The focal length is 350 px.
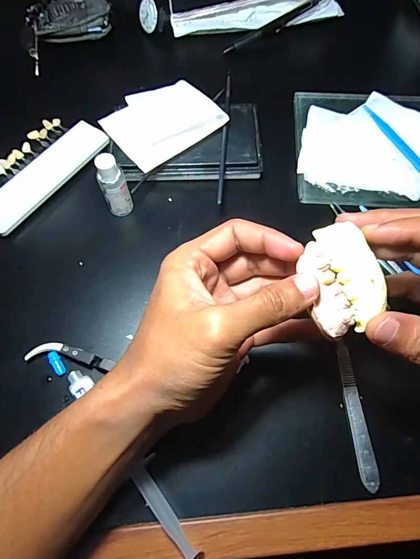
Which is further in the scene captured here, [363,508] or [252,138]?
[252,138]

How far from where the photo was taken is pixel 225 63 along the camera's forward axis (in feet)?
1.439

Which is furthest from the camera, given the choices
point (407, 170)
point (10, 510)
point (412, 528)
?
point (407, 170)

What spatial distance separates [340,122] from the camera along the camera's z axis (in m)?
0.366

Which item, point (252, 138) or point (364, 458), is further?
point (252, 138)

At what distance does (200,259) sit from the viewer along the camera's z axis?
21.0cm

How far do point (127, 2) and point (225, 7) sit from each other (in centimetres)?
13.3

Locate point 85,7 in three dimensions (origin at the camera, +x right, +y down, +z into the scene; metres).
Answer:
(-0.142, -0.313, 0.406)

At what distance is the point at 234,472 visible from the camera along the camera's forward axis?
0.243m

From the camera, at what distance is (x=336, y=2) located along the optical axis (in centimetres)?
44.5

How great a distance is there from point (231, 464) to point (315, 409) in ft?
0.246

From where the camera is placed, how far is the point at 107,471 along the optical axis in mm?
183

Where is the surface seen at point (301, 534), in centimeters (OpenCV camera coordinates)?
(5.9, 16.5, 22.0)

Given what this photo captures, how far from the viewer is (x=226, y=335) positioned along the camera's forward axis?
164 mm

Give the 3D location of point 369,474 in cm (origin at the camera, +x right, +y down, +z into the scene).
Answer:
(11.1, 13.6, 23.7)

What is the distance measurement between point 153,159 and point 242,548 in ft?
1.051

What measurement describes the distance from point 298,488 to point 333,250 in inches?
6.62

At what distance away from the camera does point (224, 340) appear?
0.163 m

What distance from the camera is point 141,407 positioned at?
0.179m

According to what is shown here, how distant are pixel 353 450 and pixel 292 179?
0.250 m

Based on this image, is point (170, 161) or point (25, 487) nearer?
point (25, 487)

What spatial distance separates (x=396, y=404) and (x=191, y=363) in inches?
7.15

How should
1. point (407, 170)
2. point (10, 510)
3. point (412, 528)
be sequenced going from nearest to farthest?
point (10, 510) → point (412, 528) → point (407, 170)
